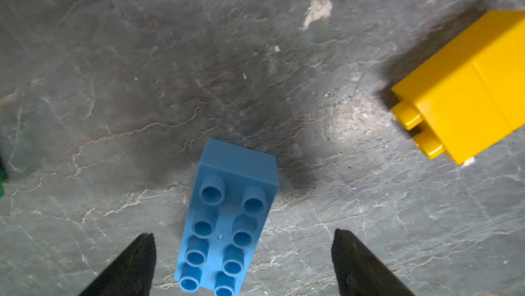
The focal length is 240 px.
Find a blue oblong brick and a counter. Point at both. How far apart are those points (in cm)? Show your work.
Blue oblong brick: at (226, 220), depth ≈ 9.5 cm
Counter: at (236, 21), depth ≈ 8.7 cm
Gap in the image plane ≈ 7.2 cm
Depth gap = 9.5 - 8.7 = 0.8 cm
Distance = √(gap in the image plane² + depth gap²) = √(7.2² + 0.8²) = 7.2 cm
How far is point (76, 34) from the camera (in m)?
0.09
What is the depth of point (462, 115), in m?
0.08
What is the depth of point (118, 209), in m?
0.12
